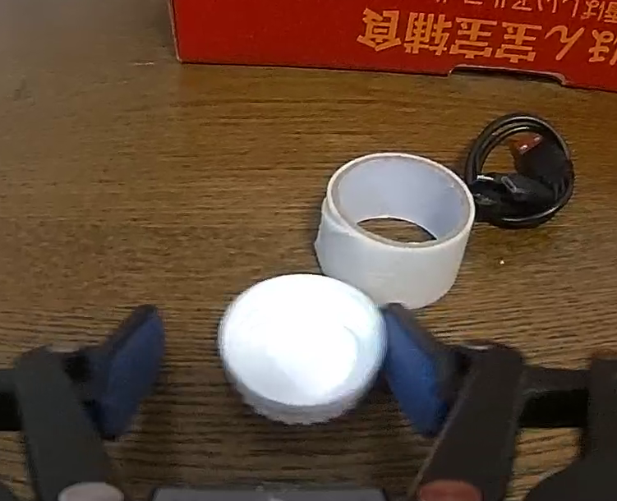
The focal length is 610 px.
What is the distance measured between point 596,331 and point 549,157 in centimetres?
7.7

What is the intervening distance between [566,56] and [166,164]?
0.641 feet

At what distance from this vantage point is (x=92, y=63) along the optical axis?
288 mm

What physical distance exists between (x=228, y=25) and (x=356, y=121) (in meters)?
0.08

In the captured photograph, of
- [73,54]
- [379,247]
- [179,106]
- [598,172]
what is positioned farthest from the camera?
[73,54]

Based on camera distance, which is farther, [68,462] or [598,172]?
[598,172]

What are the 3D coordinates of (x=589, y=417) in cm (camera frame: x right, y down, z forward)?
(4.1, 2.5, 8.0)

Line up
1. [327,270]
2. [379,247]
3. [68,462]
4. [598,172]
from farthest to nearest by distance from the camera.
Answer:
1. [598,172]
2. [327,270]
3. [379,247]
4. [68,462]

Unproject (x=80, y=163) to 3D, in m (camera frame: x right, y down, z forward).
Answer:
(-0.091, -0.034, 0.232)

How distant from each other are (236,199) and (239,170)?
0.056 ft

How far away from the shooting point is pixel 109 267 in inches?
7.61

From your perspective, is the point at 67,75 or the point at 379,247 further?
the point at 67,75

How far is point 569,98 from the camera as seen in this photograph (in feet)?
0.91

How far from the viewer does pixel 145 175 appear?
227mm

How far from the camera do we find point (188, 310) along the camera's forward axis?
183mm

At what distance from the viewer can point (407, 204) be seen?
0.20 metres

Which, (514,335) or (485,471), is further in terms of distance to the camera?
(514,335)

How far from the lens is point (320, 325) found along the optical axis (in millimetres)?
147

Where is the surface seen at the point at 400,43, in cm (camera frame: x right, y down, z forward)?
(4.4, -9.5, 27.2)

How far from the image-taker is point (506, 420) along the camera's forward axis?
0.270 feet

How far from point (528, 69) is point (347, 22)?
93mm

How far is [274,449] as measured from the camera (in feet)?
0.50

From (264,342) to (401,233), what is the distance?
0.262 ft
